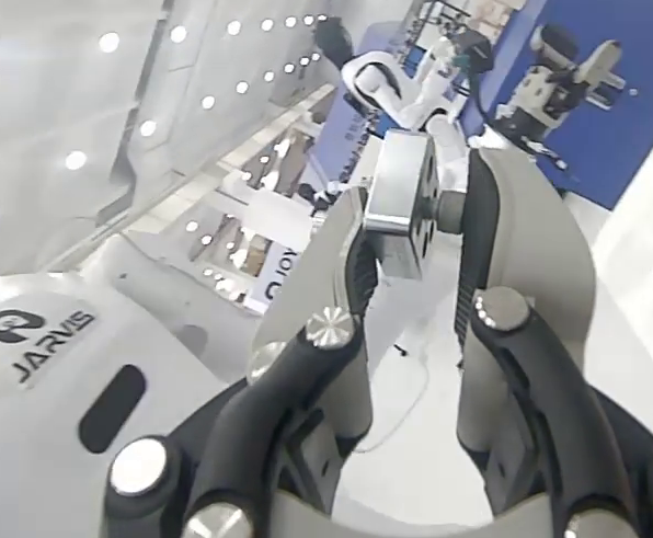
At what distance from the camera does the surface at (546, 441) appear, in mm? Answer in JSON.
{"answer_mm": 72}
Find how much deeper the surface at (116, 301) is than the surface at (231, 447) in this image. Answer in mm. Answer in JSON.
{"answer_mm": 339}
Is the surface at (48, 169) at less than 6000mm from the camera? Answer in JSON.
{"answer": true}
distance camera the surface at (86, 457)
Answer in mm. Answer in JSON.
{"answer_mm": 321}
